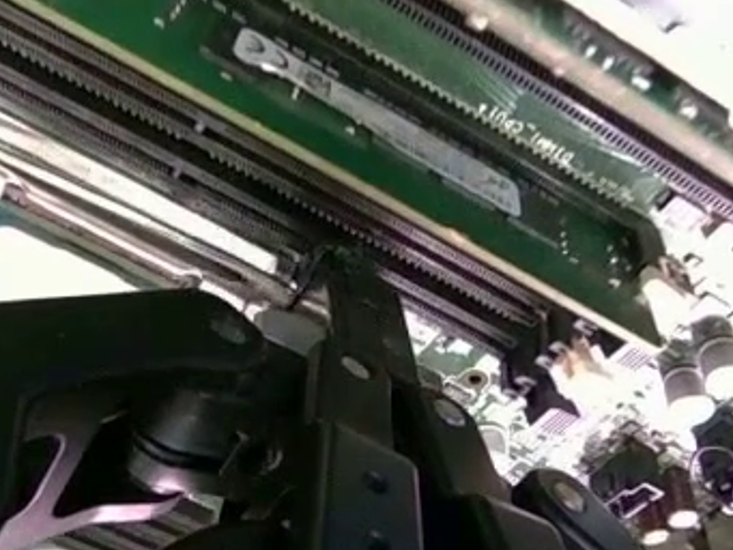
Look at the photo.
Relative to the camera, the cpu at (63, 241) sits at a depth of 15.8 centimeters.
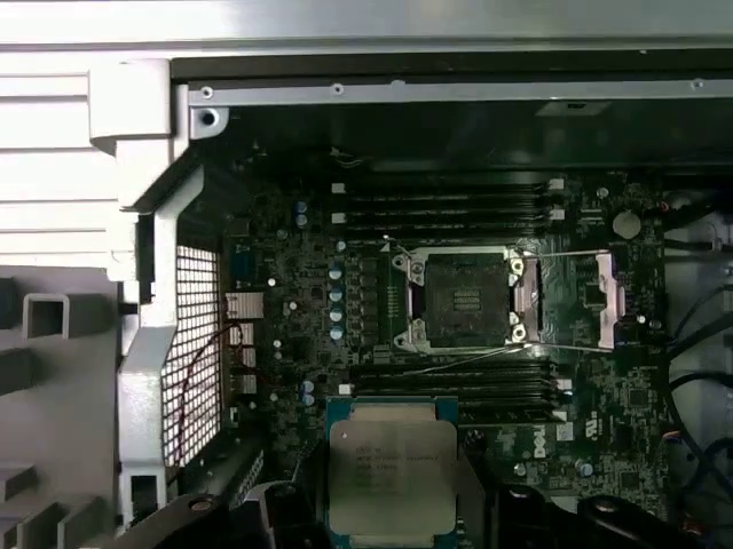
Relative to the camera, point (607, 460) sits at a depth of 32.0 centimeters.
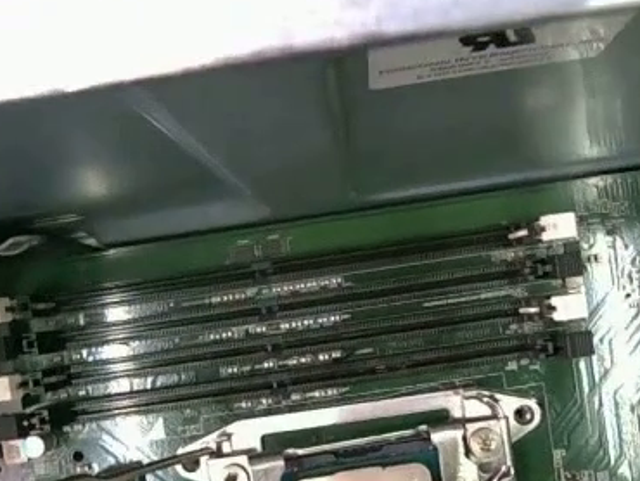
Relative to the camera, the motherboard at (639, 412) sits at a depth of 18.3 centimeters.
